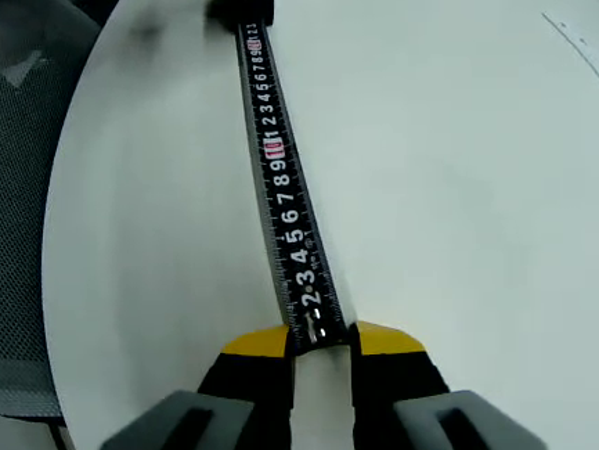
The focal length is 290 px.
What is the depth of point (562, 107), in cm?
18.9
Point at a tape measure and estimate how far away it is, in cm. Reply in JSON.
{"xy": [299, 266], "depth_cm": 12.6}
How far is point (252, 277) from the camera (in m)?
0.139
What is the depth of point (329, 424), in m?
0.106
